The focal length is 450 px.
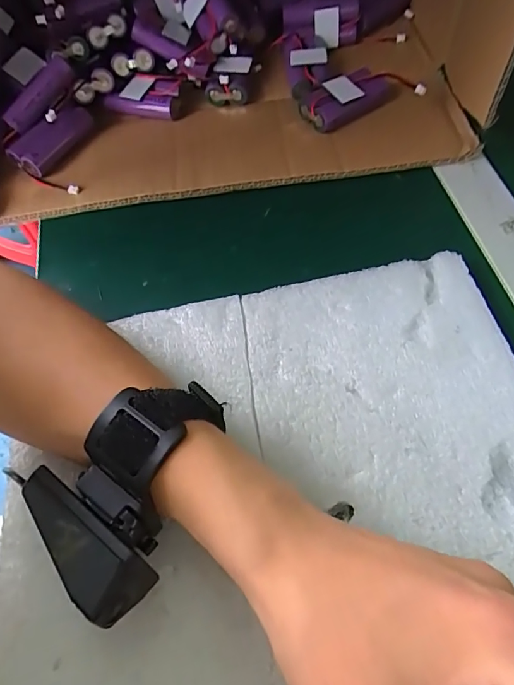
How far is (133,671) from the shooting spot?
0.191m

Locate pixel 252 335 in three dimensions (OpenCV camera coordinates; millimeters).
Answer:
(-2, -4, 264)

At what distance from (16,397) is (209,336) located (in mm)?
106

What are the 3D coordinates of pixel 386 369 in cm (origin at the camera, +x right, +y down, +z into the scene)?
(7.2, 1.5, 24.8)

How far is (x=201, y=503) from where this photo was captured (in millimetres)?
164

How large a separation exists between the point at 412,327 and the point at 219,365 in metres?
0.114

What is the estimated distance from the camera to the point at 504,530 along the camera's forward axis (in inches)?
8.14

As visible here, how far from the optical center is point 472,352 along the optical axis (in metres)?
0.247

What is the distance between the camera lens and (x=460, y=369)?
0.799 feet

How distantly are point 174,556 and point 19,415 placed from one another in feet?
0.326

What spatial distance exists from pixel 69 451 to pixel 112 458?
3.8cm

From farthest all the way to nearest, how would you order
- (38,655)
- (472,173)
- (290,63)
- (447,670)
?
(290,63)
(472,173)
(38,655)
(447,670)

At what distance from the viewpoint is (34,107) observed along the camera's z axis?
34.2cm

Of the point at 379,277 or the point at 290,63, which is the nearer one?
the point at 379,277

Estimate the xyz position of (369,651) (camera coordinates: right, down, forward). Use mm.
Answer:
(33, 92, 134)

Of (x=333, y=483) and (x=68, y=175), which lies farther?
(x=68, y=175)

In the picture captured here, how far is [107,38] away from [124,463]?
1.226 ft

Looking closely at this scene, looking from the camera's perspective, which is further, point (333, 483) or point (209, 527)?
point (333, 483)

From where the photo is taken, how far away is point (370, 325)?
0.860 feet

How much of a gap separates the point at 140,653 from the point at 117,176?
12.21 inches

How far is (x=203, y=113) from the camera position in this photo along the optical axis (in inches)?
15.00

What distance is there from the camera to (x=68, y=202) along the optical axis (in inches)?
13.22

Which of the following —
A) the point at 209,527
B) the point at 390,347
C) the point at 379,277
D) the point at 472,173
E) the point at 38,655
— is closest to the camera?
the point at 209,527
